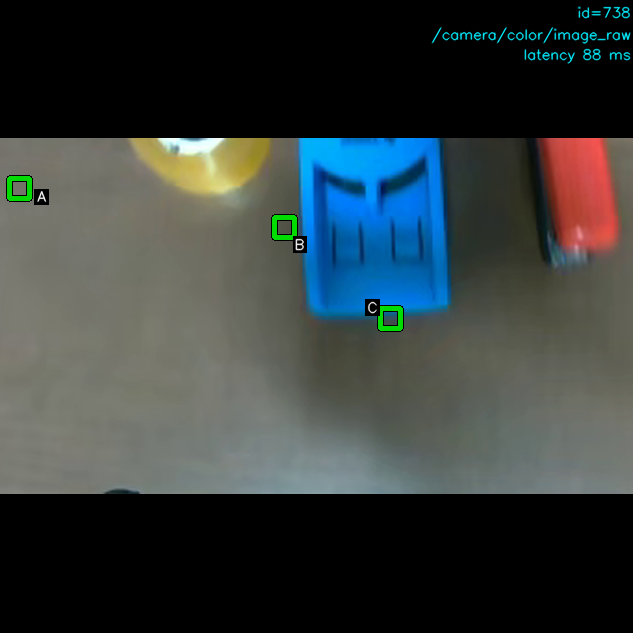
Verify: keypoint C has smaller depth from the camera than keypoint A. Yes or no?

yes

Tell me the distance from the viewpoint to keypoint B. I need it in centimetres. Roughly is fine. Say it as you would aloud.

twenty-five centimetres

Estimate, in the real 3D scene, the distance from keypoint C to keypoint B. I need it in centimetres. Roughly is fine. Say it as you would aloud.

six centimetres

